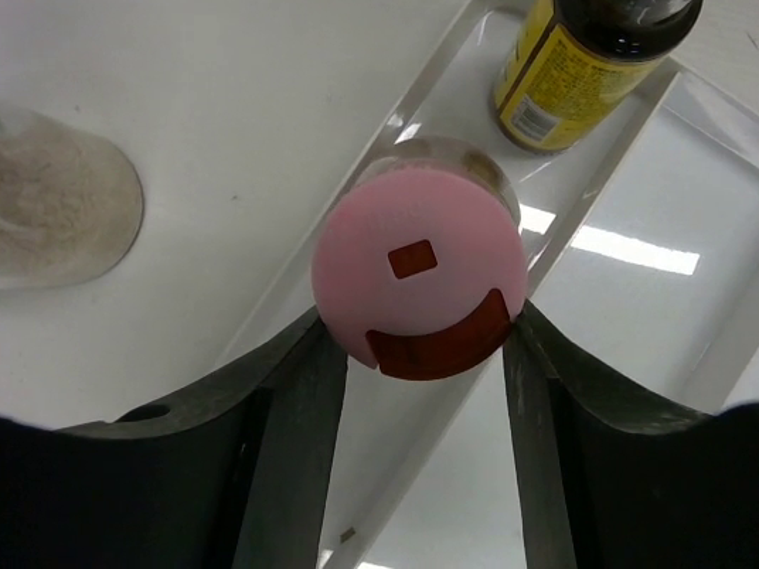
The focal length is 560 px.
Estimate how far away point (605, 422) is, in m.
0.06
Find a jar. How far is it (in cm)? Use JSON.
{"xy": [67, 204], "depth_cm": 18.2}
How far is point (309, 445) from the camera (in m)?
0.10
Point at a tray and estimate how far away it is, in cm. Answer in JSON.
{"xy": [700, 249], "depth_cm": 23.7}
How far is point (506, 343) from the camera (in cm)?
13.2
